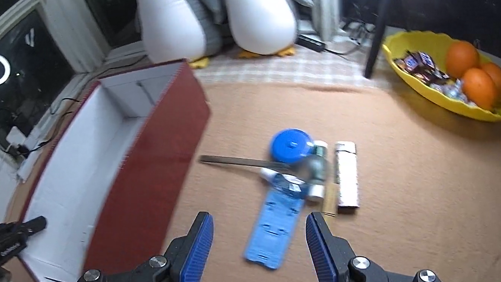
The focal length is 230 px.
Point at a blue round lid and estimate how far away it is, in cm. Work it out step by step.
Position in the image: (290, 146)
Endpoints: (269, 146), (312, 146)
Size in pixels = 312 − 269 = 43 px
Actual size ≈ 5.1 cm
Depth = focal length × actual size ÷ size in pixels = 230 × 5.1 ÷ 43 = 27.3 cm
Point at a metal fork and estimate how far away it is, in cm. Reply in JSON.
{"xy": [235, 161], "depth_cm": 28.0}
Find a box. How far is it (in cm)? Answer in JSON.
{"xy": [156, 167], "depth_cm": 22.5}
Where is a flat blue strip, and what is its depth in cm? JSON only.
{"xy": [275, 227], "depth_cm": 22.6}
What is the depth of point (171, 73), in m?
0.28
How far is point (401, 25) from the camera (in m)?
0.37
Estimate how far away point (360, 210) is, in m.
0.22
